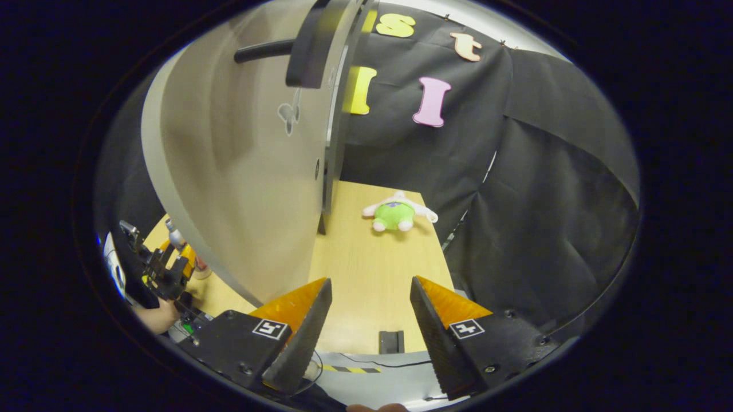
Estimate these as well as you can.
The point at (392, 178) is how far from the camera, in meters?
0.927 meters
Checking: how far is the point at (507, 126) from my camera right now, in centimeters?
62.6 centimeters
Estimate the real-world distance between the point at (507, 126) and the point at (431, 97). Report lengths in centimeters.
44.0 centimeters
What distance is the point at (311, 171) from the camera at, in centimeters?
27.3 centimeters
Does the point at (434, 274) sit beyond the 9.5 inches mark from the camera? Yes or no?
yes
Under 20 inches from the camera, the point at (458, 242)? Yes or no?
no
